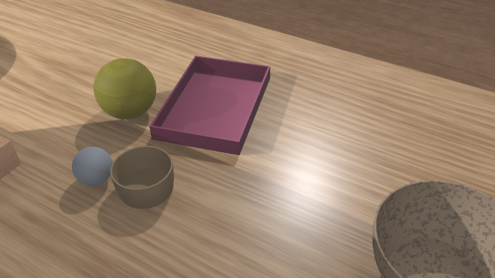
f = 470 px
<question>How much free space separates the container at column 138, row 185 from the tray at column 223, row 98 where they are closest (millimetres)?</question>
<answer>41</answer>
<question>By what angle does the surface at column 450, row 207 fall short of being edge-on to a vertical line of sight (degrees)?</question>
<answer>17</answer>
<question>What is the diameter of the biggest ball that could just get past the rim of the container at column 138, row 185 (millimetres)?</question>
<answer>57</answer>
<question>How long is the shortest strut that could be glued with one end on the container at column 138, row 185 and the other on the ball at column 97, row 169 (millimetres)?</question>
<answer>5</answer>
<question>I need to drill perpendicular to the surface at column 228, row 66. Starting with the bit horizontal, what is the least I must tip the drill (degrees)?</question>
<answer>1</answer>
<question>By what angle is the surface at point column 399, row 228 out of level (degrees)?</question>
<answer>59</answer>
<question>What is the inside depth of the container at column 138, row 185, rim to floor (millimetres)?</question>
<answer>29</answer>
